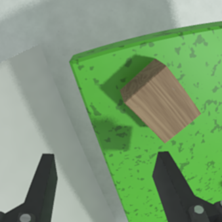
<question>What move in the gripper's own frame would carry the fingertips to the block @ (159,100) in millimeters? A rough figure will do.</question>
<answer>right: 30, up: 41, forward: 7</answer>
